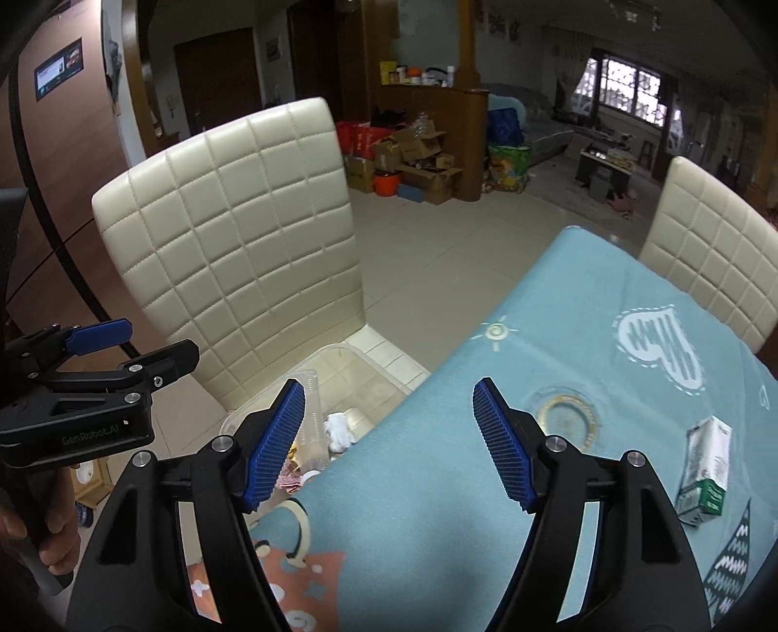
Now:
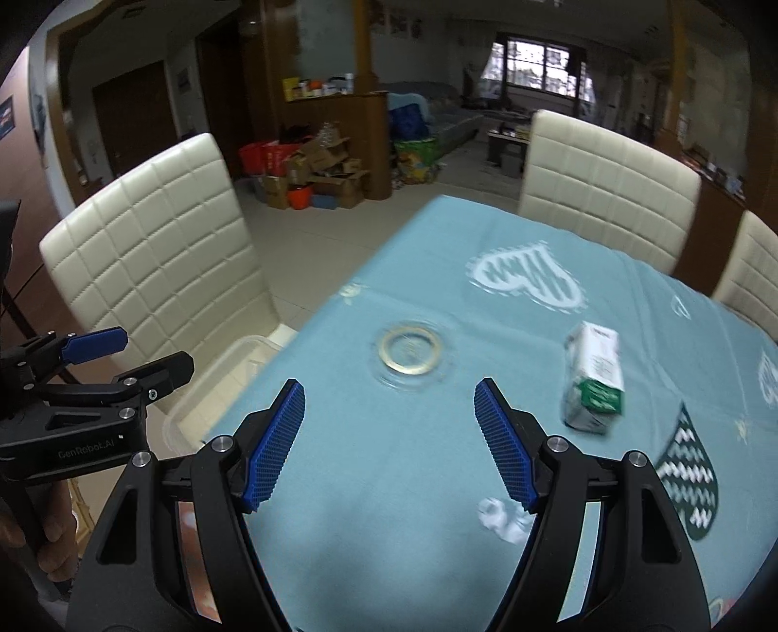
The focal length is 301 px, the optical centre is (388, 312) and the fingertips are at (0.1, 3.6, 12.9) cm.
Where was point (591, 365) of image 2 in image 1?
[712, 465]
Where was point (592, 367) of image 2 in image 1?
[713, 467]
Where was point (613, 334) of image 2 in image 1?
[729, 430]
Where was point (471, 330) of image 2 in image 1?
[617, 405]
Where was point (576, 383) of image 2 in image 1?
[696, 479]
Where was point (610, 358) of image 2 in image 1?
[724, 457]
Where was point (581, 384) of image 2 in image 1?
[700, 482]
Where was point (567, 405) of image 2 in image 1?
[681, 499]
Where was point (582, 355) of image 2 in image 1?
[708, 453]
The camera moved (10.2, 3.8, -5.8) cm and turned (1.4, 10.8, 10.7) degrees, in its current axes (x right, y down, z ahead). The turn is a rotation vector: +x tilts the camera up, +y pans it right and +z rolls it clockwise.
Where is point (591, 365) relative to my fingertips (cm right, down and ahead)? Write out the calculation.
In image 1: (712, 465)
Lens distortion: too large to triangulate
Depth by eye: about 21.8 cm
Right of the camera: about 17.9 cm
Down from the camera: about 4.7 cm
From the fingertips = (right, down, depth) - fingertips = (17.9, 4.7, 21.8) - (0.1, 3.6, 12.9) = (17.8, 1.1, 8.9) cm
Between the fingers? no
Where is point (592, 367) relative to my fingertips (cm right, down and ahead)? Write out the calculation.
In image 1: (713, 467)
Lens distortion: too large to triangulate
Depth by eye: about 21.6 cm
Right of the camera: about 17.8 cm
Down from the camera: about 4.8 cm
From the fingertips = (right, down, depth) - fingertips = (17.8, 4.8, 21.6) - (0.1, 3.6, 12.9) = (17.7, 1.2, 8.7) cm
Between the fingers? no
